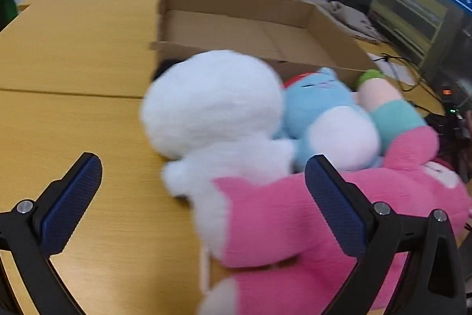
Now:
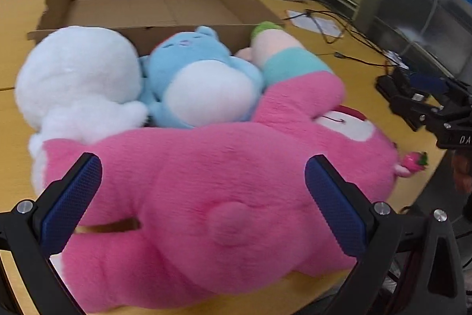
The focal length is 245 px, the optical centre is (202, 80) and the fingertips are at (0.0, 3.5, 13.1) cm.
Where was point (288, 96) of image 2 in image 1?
[412, 148]
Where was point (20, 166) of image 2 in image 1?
[130, 189]
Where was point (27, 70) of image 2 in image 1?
[176, 90]
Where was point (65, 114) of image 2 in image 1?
[232, 150]
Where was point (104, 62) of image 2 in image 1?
[269, 96]
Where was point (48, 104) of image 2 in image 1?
[210, 136]
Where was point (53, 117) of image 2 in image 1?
[217, 151]
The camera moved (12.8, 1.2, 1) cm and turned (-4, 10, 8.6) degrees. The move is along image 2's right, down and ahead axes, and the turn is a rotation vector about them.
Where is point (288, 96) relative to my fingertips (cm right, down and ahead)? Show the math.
Match in image 1: (412, 148)
Lens distortion: too large to triangulate
Depth by eye ≈ 23.9 cm
Right of the camera ≈ 8.8 cm
Down from the camera ≈ 1.7 cm
From the fingertips = (right, down, depth) - fingertips = (8.8, 1.7, 23.9) - (0.0, 3.5, 13.1) = (8.8, -1.8, 10.8) cm
Is that point where the fingertips would close? no
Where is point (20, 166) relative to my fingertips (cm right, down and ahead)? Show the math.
Match in image 1: (130, 189)
Lens distortion: too large to triangulate
Depth by eye ≈ 22.4 cm
Right of the camera ≈ -22.3 cm
Down from the camera ≈ 10.5 cm
From the fingertips = (right, down, depth) - fingertips = (-22.3, 10.5, 22.4) - (0.0, 3.5, 13.1) = (-22.3, 7.0, 9.3) cm
Is that point where the fingertips would close? no
